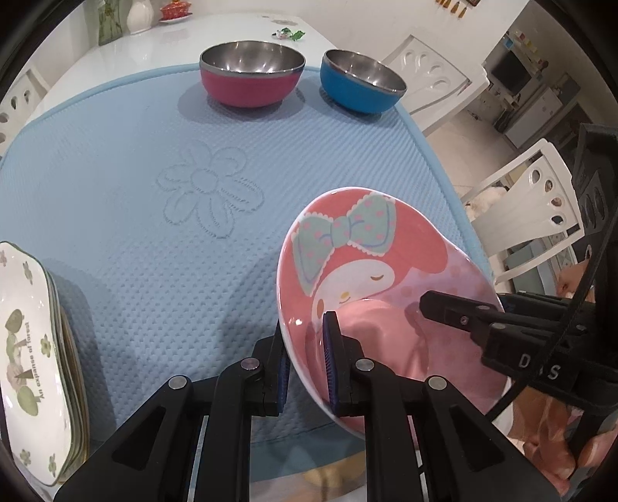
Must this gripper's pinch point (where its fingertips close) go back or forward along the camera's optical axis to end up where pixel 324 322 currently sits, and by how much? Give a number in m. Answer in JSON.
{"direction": "back", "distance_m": 0.026}

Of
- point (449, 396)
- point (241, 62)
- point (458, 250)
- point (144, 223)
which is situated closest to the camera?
point (449, 396)

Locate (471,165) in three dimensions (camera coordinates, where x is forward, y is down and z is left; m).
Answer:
(1.780, -0.895, -1.613)

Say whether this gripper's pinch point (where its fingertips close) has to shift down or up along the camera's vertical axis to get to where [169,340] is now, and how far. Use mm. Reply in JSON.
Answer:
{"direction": "down", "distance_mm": 19}

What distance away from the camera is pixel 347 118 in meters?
0.25

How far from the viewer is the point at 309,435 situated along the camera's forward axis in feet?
0.41

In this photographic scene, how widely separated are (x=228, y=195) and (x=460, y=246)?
236mm

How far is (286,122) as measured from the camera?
0.22 meters

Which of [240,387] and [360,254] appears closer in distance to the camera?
[240,387]

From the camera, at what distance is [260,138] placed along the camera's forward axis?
0.678 feet

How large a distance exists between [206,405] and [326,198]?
0.10m

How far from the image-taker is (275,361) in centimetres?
8.0

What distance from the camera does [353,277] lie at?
13.8 cm

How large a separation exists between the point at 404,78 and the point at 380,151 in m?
0.56

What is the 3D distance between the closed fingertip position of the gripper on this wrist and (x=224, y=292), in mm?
59

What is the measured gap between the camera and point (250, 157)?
0.20 m

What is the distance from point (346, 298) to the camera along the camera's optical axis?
142 millimetres

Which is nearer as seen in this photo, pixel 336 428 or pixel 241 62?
pixel 336 428

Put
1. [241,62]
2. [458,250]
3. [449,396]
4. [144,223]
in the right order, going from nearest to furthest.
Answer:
1. [449,396]
2. [458,250]
3. [144,223]
4. [241,62]

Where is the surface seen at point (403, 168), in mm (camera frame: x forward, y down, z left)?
(241, -101, -110)

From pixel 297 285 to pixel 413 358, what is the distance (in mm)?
100

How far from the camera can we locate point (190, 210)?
164mm

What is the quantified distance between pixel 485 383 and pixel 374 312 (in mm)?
87

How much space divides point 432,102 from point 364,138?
45.7 cm

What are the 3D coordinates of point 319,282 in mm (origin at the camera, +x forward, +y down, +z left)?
(120, 13, -6)

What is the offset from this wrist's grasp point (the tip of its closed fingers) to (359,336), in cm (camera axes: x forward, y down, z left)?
(1.0, 1.5, -3.3)

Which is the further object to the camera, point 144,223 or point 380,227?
point 144,223
